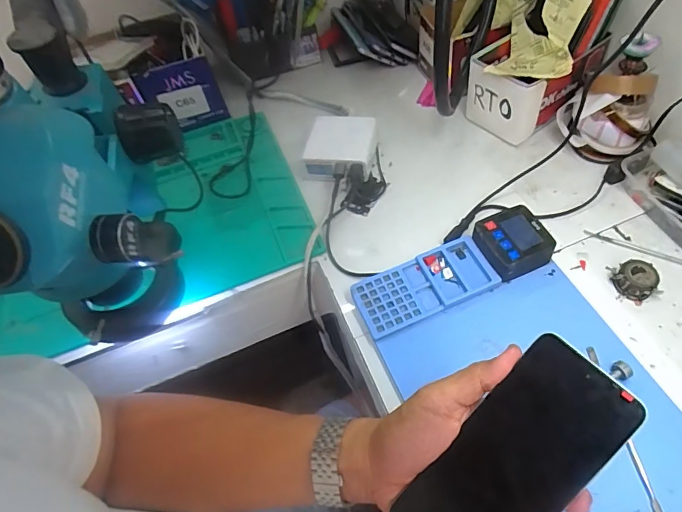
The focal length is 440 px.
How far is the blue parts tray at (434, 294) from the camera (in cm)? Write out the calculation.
Edge pixels: (360, 314), (484, 259)
Real size ≈ 14.8 cm
Size in the image = √((484 − 360)² + (314 − 259)²) = 136 px
Distance = focal length × real size ÷ size in the image = 440 × 14.8 ÷ 136 = 47.9 cm
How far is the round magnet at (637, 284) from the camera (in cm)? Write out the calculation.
Edge pixels: (608, 278), (660, 278)
Real size ≈ 5.5 cm
Size in the image = 660 − 608 = 52 px
Distance = focal length × real size ÷ size in the image = 440 × 5.5 ÷ 52 = 46.5 cm
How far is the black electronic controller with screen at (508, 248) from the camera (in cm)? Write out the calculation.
Edge pixels: (494, 213), (534, 270)
Real size ≈ 7.7 cm
Size in the image = √((534 − 494)² + (270 − 213)²) = 70 px
Distance = focal length × real size ÷ size in the image = 440 × 7.7 ÷ 70 = 48.4 cm
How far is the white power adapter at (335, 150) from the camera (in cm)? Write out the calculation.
Edge pixels: (304, 146), (376, 146)
Real size ≈ 9.8 cm
Size in the image = 376 − 304 = 72 px
Distance = focal length × real size ÷ size in the image = 440 × 9.8 ÷ 72 = 59.9 cm
